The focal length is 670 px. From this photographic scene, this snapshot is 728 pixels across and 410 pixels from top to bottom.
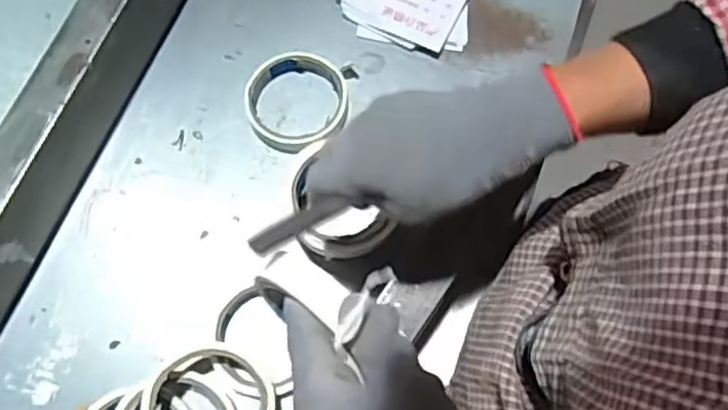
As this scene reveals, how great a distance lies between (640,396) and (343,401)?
0.397 feet

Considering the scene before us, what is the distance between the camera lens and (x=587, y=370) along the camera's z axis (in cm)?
30.5

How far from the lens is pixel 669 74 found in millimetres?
348

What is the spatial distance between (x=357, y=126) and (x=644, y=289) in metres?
0.18

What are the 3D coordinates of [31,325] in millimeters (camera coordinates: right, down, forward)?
(-269, 97, 547)

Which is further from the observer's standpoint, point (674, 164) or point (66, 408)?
point (66, 408)

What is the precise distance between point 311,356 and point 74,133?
0.33 metres

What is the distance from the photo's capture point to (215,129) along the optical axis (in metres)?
0.60

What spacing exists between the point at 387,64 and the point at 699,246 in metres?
0.41

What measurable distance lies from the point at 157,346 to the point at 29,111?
0.21 m

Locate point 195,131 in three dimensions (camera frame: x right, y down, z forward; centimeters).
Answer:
(-14.9, -6.6, 59.6)

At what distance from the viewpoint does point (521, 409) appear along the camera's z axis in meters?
0.40

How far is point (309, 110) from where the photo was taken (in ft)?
1.97

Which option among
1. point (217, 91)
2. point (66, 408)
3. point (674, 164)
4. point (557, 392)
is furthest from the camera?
point (217, 91)

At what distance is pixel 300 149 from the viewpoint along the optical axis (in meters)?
0.59

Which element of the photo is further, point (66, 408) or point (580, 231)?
point (66, 408)

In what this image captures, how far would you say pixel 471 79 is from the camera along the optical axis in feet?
1.99

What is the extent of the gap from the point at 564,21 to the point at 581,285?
1.140 ft

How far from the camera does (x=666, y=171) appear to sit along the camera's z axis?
0.902 feet

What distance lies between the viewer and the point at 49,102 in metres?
0.52

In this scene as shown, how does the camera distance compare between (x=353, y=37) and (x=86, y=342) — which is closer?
(x=86, y=342)

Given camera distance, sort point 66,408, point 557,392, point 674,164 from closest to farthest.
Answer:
point 674,164, point 557,392, point 66,408

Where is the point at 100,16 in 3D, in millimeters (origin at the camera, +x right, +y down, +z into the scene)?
(-211, -150, 538)
